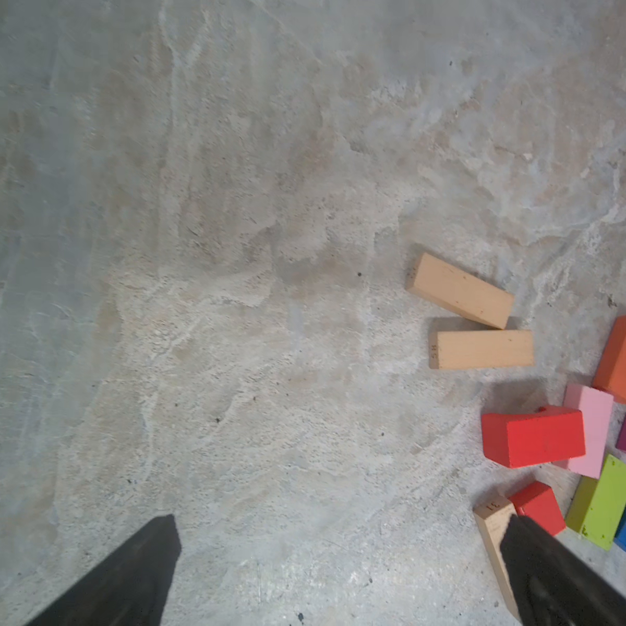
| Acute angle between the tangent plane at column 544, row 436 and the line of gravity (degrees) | 88 |
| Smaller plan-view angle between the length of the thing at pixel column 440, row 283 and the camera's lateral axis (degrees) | 21 |
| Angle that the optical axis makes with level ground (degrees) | 81 |
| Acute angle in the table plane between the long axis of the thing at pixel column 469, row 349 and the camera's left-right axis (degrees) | 0 |
